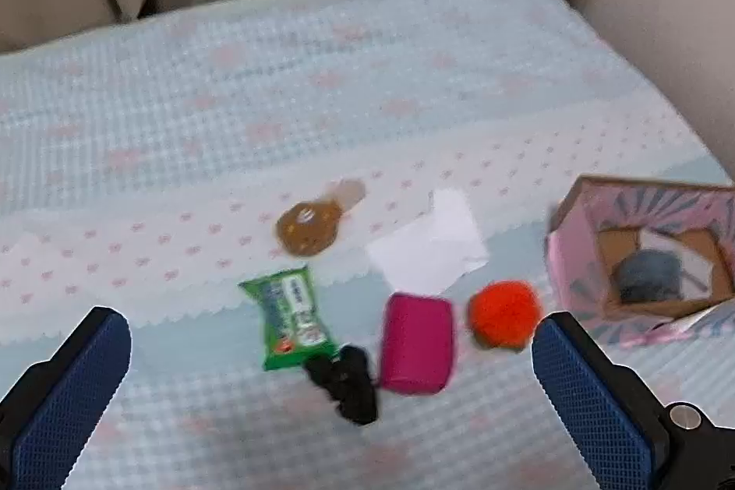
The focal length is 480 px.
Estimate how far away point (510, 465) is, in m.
0.40
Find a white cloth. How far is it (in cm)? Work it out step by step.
Pixel: (431, 248)
Endpoints: (411, 221), (457, 280)
Apparent size = √((457 - 411)² + (280 - 221)²) = 75 px
True size ≈ 9.3 cm
Distance = focal length × true size / apparent size = 480 × 9.3 / 75 = 59.5 cm
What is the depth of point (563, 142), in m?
0.70
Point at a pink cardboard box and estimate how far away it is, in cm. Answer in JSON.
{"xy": [583, 245], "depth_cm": 48.6}
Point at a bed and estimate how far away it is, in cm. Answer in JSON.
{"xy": [178, 135], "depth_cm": 64.3}
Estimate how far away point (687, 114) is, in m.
0.84
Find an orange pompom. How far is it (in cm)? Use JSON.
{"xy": [505, 312], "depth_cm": 46.7}
